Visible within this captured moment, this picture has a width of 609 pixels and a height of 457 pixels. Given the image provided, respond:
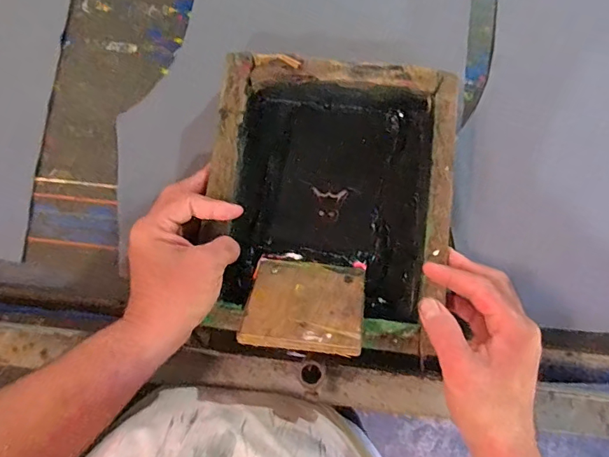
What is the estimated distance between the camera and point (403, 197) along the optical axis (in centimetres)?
47.6

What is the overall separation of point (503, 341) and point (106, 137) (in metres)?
0.43

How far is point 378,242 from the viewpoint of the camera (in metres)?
0.47

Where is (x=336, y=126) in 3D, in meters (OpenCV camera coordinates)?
(0.034, -0.105, 0.483)

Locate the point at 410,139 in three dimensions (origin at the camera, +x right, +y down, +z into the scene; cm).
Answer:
(11.0, -9.2, 48.2)

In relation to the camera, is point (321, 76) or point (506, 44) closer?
point (321, 76)

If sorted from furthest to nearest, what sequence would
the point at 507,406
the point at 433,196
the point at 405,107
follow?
the point at 405,107 > the point at 433,196 > the point at 507,406

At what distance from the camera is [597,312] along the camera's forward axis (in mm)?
456

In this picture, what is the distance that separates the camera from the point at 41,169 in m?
0.49

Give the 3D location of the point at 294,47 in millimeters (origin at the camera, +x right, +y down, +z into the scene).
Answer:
(-10, -198, 514)

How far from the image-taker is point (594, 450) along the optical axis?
1253mm

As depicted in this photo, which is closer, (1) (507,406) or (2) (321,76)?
(1) (507,406)

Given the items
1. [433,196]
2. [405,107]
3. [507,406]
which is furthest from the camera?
[405,107]

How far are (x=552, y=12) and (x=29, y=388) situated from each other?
62.2 centimetres

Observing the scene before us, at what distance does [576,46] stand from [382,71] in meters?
0.24

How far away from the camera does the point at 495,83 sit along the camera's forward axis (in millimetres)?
500

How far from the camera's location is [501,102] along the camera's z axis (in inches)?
19.59

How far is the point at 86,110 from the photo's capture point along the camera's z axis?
502mm

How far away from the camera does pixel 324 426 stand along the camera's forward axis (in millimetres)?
410

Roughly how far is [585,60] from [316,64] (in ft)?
0.98

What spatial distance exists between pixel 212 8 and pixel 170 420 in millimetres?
417

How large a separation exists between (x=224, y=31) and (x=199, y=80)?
0.06 metres

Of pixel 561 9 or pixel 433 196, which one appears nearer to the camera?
pixel 433 196
